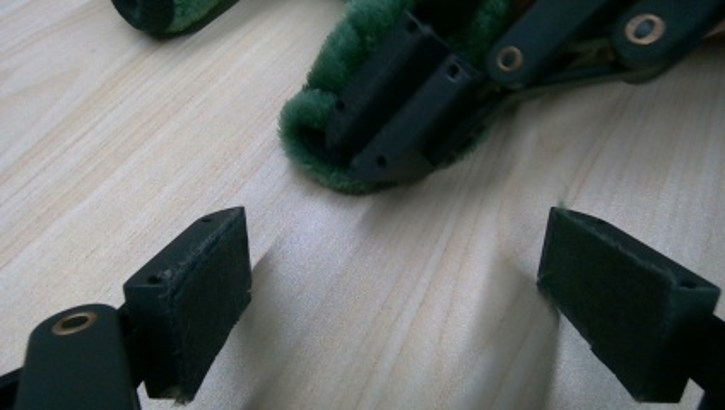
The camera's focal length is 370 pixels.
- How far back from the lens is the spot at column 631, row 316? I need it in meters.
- About 0.066m from the camera.
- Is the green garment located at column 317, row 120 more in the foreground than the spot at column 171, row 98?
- yes
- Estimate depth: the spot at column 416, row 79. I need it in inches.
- 3.6in from the camera.
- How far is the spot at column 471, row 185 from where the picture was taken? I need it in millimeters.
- Maybe 118mm.
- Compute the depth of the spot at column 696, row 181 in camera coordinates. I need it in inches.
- Maybe 4.6in.
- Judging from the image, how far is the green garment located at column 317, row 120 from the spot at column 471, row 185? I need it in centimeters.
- About 5.2cm apart.
